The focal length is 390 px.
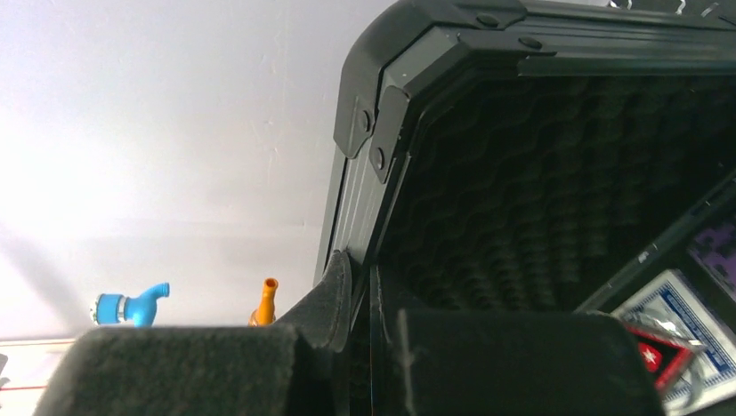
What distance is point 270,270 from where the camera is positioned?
27.60 inches

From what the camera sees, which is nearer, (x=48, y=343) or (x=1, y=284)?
(x=1, y=284)

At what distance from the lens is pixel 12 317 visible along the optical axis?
28.36 inches

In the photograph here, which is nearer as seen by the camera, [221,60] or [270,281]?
[221,60]

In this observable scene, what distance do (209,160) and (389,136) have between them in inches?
15.75

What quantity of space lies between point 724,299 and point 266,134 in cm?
39.9

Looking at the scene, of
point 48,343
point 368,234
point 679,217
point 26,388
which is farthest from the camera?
point 48,343

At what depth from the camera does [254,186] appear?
49.8cm

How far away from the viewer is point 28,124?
0.381 m

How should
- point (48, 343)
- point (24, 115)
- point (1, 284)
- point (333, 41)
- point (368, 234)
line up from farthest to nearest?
1. point (48, 343)
2. point (1, 284)
3. point (24, 115)
4. point (333, 41)
5. point (368, 234)

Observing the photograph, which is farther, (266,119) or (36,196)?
(36,196)

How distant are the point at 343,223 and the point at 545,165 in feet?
0.322

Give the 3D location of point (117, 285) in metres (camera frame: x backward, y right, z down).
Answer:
(-0.680, -0.444, 0.138)

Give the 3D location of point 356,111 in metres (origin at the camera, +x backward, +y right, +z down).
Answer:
(-0.113, -0.003, -0.028)

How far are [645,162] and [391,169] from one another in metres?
0.167

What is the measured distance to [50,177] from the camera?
1.454ft

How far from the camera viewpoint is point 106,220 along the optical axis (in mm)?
521

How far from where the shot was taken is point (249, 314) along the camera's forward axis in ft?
2.841

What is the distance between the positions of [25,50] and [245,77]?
176 millimetres

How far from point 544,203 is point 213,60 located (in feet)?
1.005

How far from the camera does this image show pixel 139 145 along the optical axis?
1.376ft

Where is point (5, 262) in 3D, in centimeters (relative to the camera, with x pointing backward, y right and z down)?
(-57.1, -53.9, 8.1)

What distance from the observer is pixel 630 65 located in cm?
12.4
